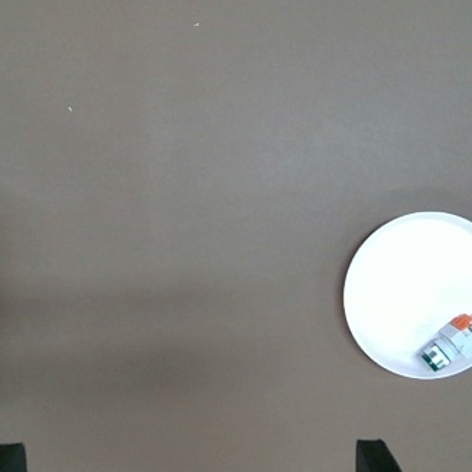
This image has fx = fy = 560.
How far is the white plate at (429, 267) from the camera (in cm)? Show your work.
True size ≈ 18.3 cm
Edge pixels: (428, 212), (428, 378)
Apparent size = 378 − 212 = 166 px
Distance = focal length × true size ÷ apparent size = 560 × 18.3 ÷ 166 = 61.7 cm
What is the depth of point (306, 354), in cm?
63.3
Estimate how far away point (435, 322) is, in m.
0.622
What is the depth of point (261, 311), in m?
0.631
